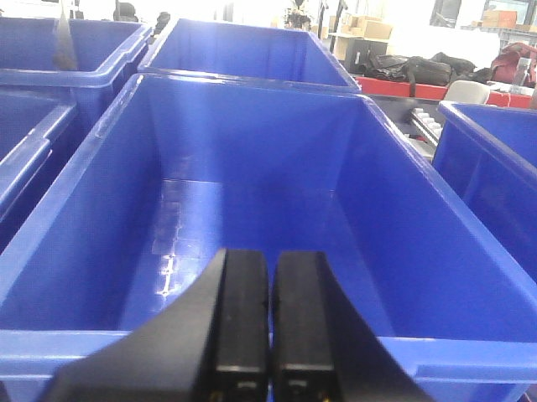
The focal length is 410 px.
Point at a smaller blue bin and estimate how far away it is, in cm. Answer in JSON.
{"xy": [190, 48], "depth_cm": 99.1}
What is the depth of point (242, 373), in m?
0.076
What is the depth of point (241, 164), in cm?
65.2
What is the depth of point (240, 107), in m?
0.610
